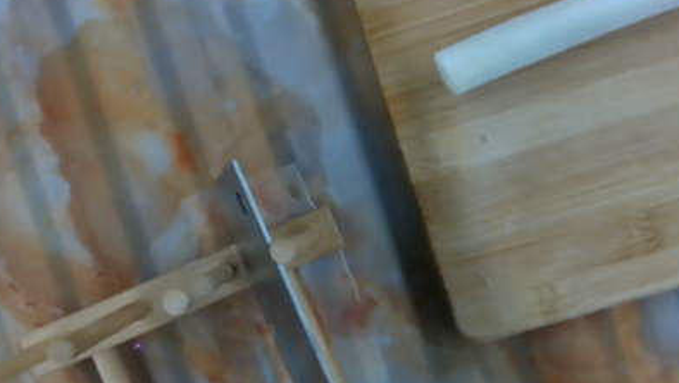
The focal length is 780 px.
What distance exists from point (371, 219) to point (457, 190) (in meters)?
0.046

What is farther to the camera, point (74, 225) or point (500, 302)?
point (74, 225)

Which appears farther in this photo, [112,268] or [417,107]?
[112,268]

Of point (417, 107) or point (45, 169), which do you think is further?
point (45, 169)

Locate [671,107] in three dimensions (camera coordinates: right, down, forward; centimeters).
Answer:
(14.8, -3.7, 34.7)

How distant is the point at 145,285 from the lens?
37.1 centimetres

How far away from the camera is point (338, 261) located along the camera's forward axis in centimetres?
37.6

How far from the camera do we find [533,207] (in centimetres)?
35.3

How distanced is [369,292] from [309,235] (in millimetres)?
47

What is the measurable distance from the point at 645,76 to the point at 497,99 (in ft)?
0.217

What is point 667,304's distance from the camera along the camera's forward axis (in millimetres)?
366

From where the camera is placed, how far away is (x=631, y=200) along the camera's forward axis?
0.349 metres

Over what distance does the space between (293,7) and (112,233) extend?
14.0 cm

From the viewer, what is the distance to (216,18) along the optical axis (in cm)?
37.6

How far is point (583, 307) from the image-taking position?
353 millimetres

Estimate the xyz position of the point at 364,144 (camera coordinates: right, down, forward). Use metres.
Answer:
(0.012, -0.023, 0.373)

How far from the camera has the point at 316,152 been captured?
0.375 m

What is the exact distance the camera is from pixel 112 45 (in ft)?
1.245

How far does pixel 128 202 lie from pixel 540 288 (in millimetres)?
200

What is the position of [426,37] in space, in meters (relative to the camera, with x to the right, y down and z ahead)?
(0.040, -0.070, 0.353)

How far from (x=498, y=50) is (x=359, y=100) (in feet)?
0.242
